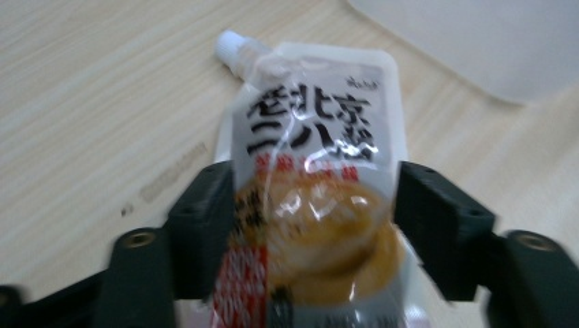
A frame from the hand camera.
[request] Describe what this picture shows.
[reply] A shiny food packet with Chinese writing and a picture of food on it sits between two black gripper fingers above a light wood-look surface, with a small white-capped item behind it and part of a whitish object at the upper right.
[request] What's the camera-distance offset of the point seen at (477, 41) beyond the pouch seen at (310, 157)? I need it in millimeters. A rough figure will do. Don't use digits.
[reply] Forty-four millimetres.
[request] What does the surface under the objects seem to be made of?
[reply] It looks like light-coloured wood or a wood-look laminate.
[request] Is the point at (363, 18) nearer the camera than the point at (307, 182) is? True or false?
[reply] False.
